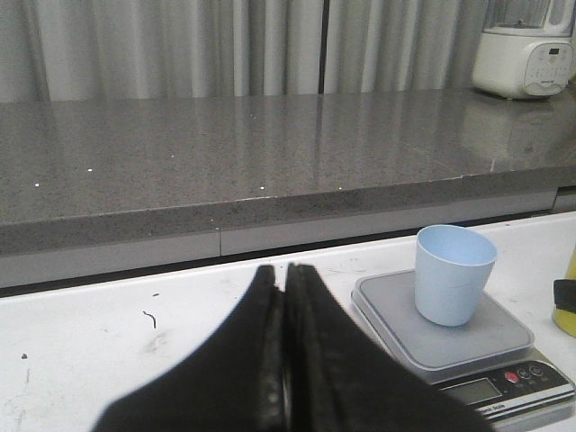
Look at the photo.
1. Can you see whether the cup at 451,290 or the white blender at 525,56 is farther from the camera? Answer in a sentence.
Measured from the camera, the farther of the cup at 451,290 and the white blender at 525,56 is the white blender.
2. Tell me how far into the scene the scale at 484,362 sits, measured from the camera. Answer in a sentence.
The camera is separated from the scale at 484,362 by 42.1 centimetres.
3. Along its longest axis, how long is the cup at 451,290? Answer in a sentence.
In real life, the cup at 451,290 is about 10.2 centimetres long.
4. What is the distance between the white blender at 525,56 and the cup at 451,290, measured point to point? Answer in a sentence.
The segment joining the white blender at 525,56 and the cup at 451,290 has a length of 93.5 centimetres.
